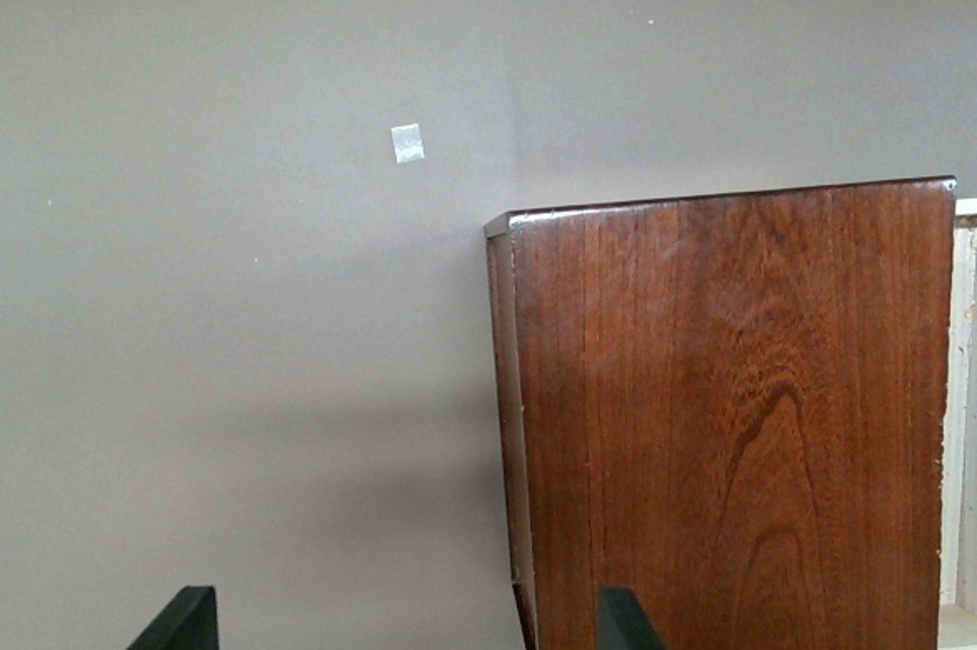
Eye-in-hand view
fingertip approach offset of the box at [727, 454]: 22.1 centimetres.
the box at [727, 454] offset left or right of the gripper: Right 17.7 centimetres.
